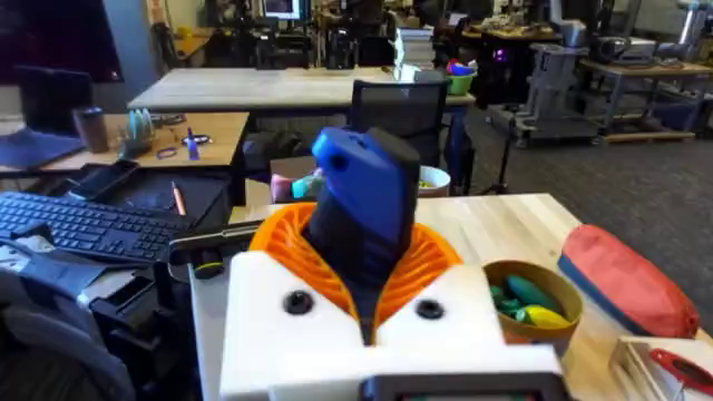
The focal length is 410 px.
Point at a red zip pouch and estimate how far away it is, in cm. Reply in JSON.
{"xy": [624, 279], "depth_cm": 62.9}
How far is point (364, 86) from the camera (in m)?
1.838
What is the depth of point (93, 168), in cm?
110.6
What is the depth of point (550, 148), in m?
3.872
